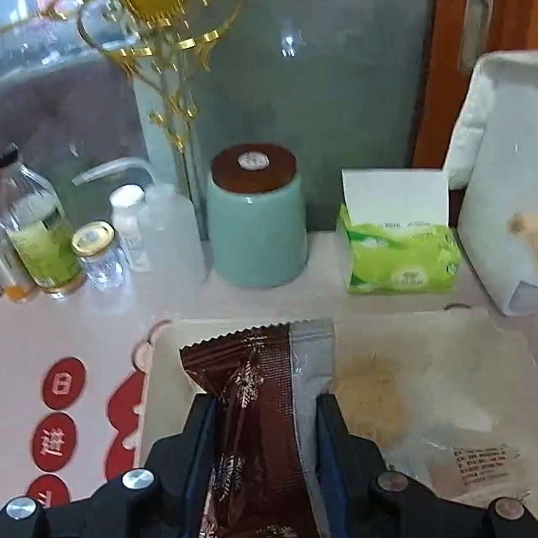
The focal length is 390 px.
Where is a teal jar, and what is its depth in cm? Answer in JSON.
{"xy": [258, 221], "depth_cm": 37.5}
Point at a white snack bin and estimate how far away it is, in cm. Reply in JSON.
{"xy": [504, 361], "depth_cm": 30.8}
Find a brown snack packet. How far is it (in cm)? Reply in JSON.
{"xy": [255, 450], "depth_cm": 10.7}
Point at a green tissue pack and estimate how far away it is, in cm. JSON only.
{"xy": [399, 253], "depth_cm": 39.1}
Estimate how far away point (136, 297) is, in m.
0.45
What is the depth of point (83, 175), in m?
0.44
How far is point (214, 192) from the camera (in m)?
0.37
